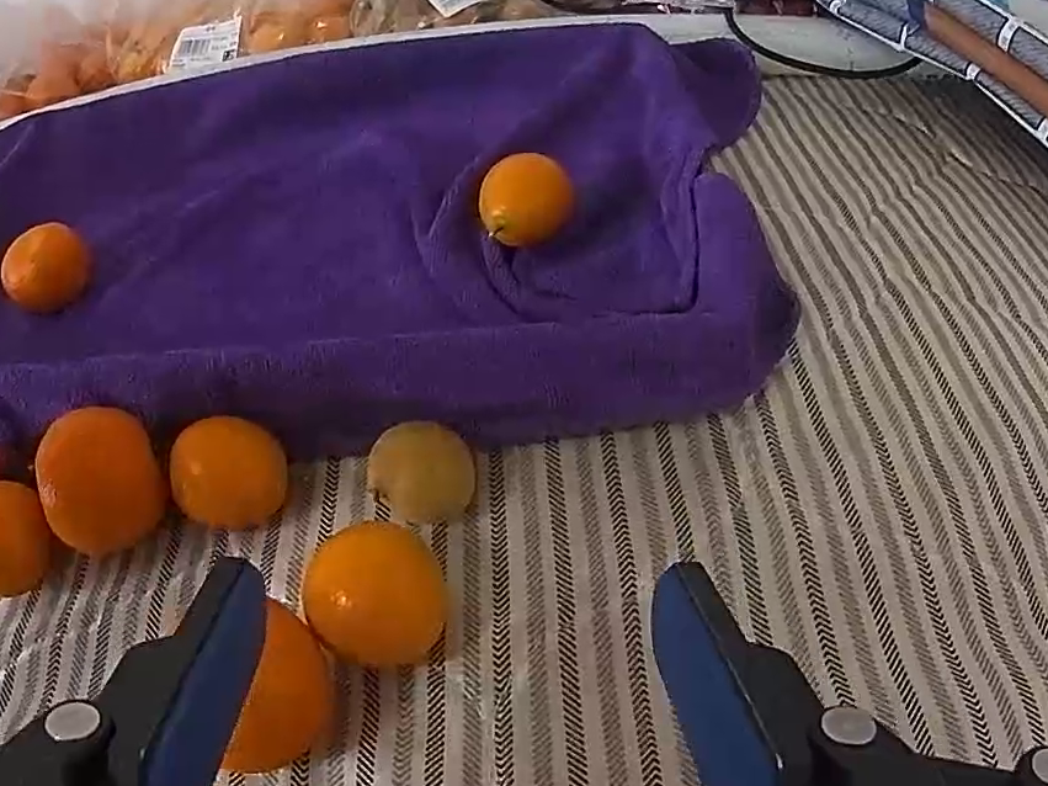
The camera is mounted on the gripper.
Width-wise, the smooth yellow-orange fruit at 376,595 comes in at 1.3 inches.
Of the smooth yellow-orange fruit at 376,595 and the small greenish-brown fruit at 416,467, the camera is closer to the smooth yellow-orange fruit.
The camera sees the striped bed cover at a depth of 6.7 inches.
